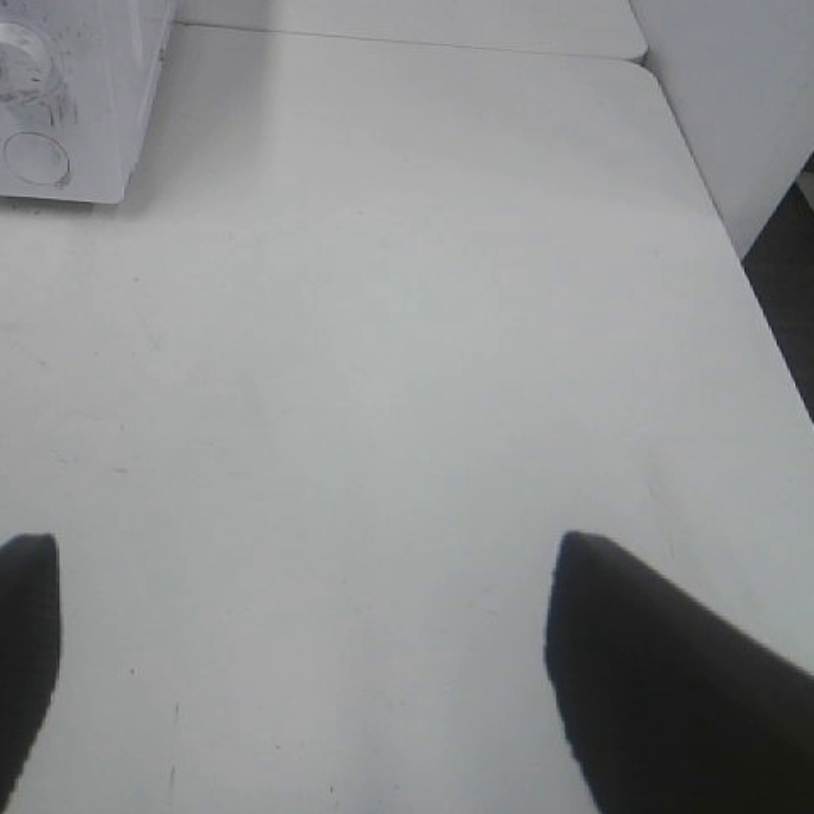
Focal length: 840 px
Operator: Should the operator aim the camera further left or right to frame the round button seen at (34, 156) in the middle?
Robot: left
Operator: If a spotlight crossed the photo starting at the right edge, would it light the round button seen at (34, 156) before or after lighting the centre?
Robot: after
